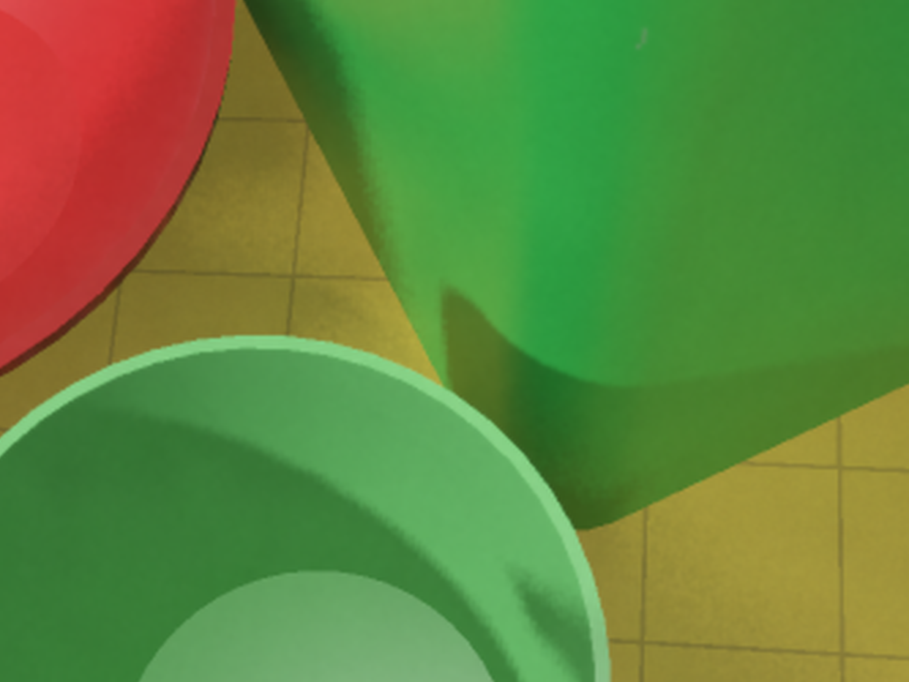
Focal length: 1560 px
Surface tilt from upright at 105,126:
51°
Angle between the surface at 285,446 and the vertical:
5°
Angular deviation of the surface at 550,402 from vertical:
0°
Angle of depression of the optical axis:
67°
